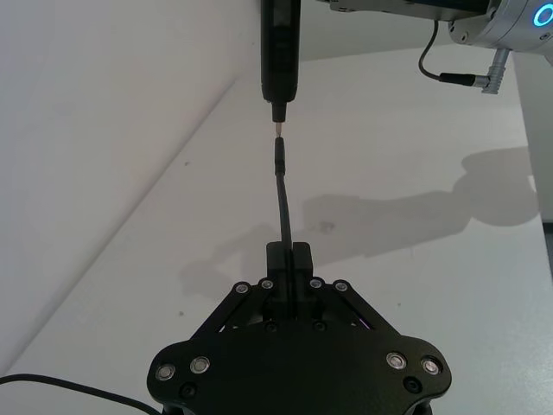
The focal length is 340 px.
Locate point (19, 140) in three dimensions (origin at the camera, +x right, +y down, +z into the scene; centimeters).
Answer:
(-28.2, -7.5, 37.0)

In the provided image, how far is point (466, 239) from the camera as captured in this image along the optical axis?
13.54 inches

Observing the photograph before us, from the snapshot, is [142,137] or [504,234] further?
[142,137]

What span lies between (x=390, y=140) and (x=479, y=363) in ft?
1.10

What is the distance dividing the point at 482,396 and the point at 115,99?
535 millimetres

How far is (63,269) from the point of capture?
1.418ft

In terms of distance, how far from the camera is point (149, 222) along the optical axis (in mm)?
481

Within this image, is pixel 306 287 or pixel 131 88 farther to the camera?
pixel 131 88

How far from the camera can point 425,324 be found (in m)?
0.28

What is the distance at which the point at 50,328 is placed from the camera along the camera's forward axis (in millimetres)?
378

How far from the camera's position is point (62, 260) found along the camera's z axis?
1.411ft

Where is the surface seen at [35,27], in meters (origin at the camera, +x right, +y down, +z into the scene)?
(-0.268, -0.203, 0.376)

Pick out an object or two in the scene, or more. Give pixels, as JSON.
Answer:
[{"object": "cable", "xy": [282, 194]}]

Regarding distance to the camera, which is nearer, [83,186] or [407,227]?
[407,227]

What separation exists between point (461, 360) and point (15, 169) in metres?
0.47

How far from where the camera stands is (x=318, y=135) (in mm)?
549

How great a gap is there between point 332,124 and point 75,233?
0.42m

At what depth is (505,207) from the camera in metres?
0.37
